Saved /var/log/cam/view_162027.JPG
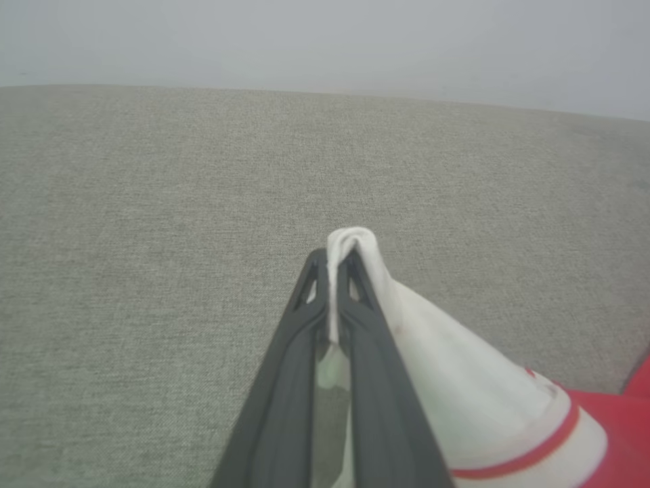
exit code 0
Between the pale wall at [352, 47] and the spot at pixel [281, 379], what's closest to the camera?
It looks like the spot at pixel [281, 379] is nearer.
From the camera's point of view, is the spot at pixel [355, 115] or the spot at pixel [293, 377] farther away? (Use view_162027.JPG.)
The spot at pixel [355, 115] is the farther one.
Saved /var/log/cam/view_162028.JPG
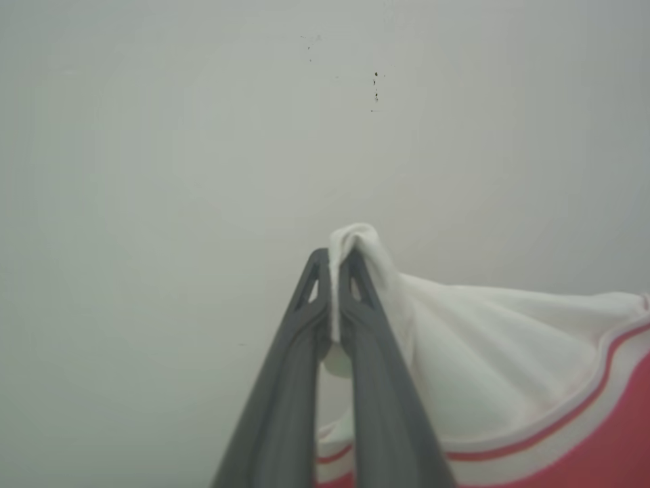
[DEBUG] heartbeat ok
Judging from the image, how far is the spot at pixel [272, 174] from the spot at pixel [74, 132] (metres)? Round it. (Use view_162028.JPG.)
My estimate is 0.24 m.
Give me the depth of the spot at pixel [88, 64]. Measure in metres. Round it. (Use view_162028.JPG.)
It's 0.40 m away.
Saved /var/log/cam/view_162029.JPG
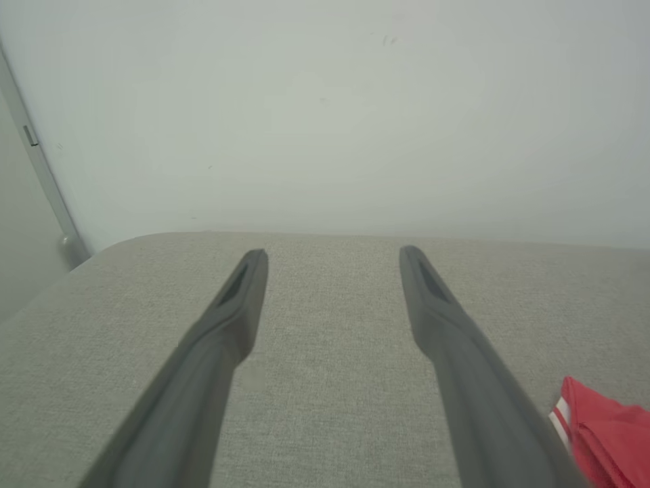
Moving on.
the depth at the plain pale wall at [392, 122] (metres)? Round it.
Roughly 0.55 m from the viewpoint.
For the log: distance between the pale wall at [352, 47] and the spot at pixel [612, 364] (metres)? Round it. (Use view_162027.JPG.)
It's about 0.48 m.
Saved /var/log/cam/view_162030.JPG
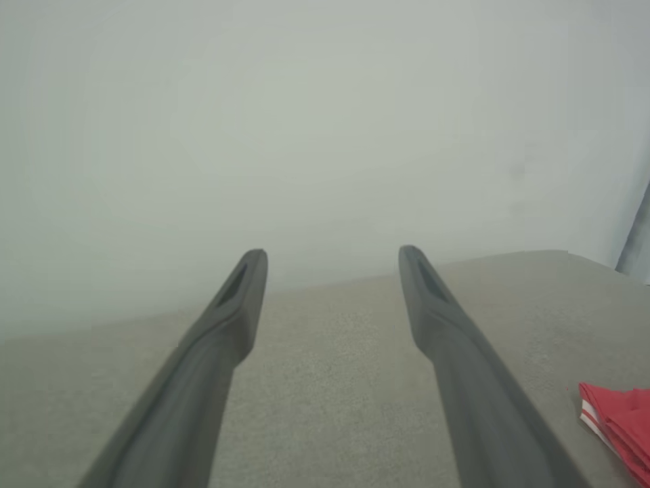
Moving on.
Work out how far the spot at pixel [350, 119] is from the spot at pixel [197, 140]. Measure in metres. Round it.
About 0.25 m.
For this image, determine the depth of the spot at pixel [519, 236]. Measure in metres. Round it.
Somewhere near 0.79 m.
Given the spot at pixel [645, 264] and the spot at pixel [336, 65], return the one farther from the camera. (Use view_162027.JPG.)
It would be the spot at pixel [336, 65].
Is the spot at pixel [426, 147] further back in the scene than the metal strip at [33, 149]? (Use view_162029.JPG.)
Nope
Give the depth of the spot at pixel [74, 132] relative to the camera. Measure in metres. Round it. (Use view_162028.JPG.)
Approximately 0.41 m.
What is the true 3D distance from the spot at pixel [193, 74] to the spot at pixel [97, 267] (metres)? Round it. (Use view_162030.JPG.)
roughly 0.33 m
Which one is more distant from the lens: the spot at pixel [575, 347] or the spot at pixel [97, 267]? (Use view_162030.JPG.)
Looks like the spot at pixel [97, 267].
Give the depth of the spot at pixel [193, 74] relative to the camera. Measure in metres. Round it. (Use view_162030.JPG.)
Close to 0.47 m.
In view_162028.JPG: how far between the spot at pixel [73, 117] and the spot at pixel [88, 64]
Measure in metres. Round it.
Somewhere around 0.07 m.
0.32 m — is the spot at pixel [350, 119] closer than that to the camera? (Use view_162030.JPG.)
Nope
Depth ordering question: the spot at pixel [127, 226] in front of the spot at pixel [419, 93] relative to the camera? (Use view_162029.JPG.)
Nope
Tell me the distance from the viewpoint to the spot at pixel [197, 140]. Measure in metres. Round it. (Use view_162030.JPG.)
0.51 m, roughly.
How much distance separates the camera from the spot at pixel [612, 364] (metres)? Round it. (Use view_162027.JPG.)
It's about 0.16 m away.
